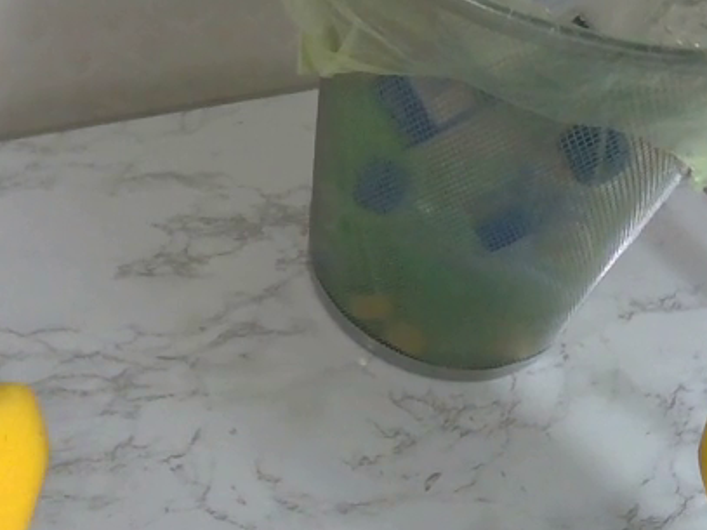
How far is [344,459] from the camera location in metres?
0.434

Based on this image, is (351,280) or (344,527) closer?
(344,527)

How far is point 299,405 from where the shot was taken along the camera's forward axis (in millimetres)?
453

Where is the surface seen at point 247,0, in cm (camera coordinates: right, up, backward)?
(-9.5, 23.8, -59.7)

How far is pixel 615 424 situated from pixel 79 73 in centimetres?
51.1

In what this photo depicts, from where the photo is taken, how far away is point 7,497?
0.295 feet

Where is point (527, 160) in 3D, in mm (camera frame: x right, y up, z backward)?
(83, 50, -322)

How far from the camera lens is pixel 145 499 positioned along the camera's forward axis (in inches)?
15.71

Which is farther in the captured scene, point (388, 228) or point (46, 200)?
point (46, 200)

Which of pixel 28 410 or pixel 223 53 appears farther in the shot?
pixel 223 53

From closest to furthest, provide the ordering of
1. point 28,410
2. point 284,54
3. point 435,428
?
point 28,410
point 435,428
point 284,54

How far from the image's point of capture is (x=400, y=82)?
318mm

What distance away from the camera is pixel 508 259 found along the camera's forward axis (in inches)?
15.05

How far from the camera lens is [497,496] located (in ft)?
1.425

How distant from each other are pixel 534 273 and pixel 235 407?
206 millimetres

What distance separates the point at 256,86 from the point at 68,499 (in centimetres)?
42.1

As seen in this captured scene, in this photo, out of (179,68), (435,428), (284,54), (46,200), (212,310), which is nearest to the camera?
(435,428)

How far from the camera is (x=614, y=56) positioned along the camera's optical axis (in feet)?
0.841

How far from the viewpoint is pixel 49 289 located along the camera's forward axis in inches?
18.79

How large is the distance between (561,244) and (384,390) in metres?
0.164

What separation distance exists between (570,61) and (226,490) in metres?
0.305

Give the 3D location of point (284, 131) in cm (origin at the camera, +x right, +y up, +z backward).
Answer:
(-6.4, 12.5, -62.7)

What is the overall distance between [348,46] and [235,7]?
1.071 feet
